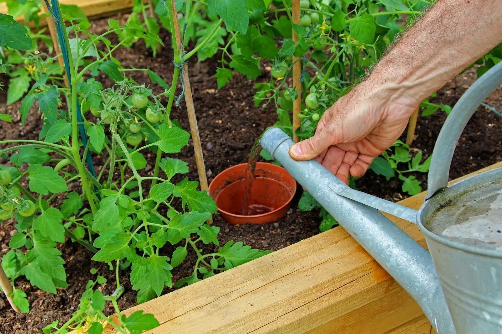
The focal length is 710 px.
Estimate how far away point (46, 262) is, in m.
1.009
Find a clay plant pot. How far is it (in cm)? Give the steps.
Location: (260, 193)
Opposite edges: (211, 195), (296, 189)
Apparent size = √((296 - 211)² + (195 - 189)²) = 85 px
Real size ≈ 15.1 cm
Distance = focal length × real size / apparent size = 710 × 15.1 / 85 = 126.1 cm
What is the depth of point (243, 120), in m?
1.411
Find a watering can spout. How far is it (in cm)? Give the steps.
Location: (370, 228)
Opposite edges: (269, 129), (454, 330)
Apparent size = √((454 - 269)² + (330 - 129)²) = 273 px
Real size ≈ 37.1 cm
Distance = focal length × real size / apparent size = 710 × 37.1 / 273 = 96.5 cm
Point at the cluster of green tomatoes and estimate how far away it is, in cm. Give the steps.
Location: (134, 124)
Opposite edges: (90, 110), (159, 120)
Apparent size = √((159 - 90)² + (120 - 110)²) = 70 px
Real size ≈ 9.6 cm
Distance = focal length × real size / apparent size = 710 × 9.6 / 70 = 97.4 cm
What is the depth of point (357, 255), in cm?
101.4
